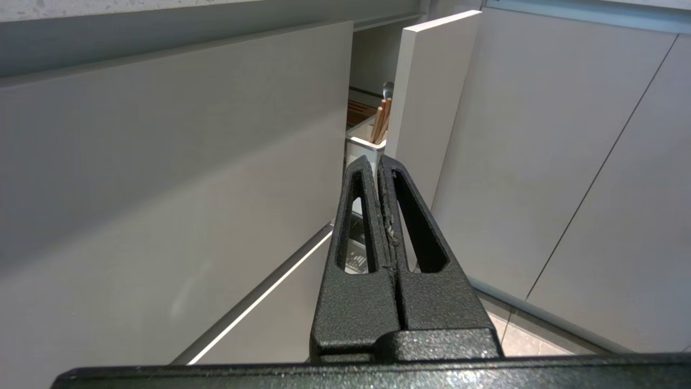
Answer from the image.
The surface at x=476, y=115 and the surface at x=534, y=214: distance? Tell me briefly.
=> About 26.8 cm apart.
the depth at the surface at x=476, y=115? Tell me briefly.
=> Looks like 76.8 cm.
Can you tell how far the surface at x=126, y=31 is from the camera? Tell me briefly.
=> Looks like 22.3 cm.
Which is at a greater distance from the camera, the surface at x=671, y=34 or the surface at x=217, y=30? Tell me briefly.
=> My answer is the surface at x=671, y=34.
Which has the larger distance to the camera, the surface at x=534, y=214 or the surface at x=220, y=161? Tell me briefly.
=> The surface at x=534, y=214 is further away.
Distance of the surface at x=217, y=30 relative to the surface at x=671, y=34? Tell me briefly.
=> I'd say 68.6 cm.
